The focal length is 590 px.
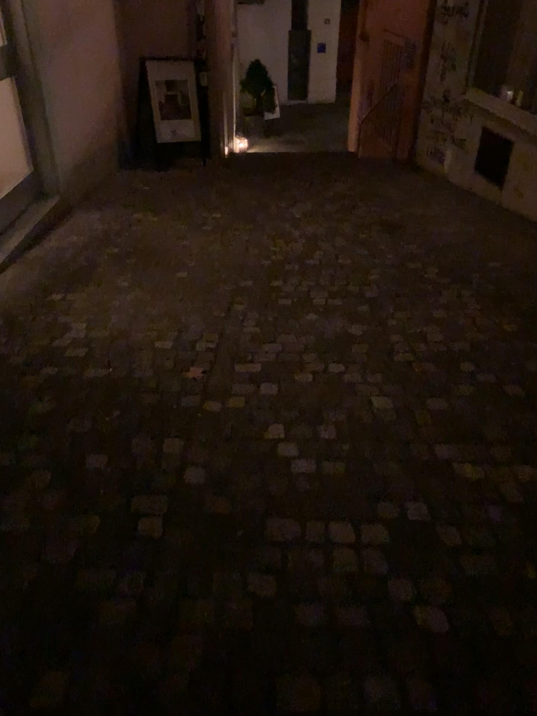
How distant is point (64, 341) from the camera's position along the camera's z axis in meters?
2.89

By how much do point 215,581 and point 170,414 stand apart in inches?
33.6

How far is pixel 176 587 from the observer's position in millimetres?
1566

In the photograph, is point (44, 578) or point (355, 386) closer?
point (44, 578)

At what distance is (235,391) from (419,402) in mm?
760

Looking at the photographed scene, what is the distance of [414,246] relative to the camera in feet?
14.0

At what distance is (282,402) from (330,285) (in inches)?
55.0

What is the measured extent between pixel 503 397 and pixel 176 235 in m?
2.88

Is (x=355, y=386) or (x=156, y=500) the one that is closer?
(x=156, y=500)

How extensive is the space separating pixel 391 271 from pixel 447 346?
1.11 metres

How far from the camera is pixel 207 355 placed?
2785 millimetres

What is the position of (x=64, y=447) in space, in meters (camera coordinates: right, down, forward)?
(-0.71, 0.34, 2.06)

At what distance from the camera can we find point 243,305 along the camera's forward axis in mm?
3346

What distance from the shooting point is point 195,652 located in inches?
55.3

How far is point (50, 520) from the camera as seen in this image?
176cm

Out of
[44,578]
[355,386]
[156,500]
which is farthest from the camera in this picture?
[355,386]

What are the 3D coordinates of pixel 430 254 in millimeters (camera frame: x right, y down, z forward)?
(1136, -666, 4113)

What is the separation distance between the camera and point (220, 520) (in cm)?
182

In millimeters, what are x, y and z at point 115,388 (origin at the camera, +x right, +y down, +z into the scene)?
(-640, 161, 2479)

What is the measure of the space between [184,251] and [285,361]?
1.76 metres

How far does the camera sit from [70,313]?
3.21m

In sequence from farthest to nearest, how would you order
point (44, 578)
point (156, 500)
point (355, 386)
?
point (355, 386)
point (156, 500)
point (44, 578)
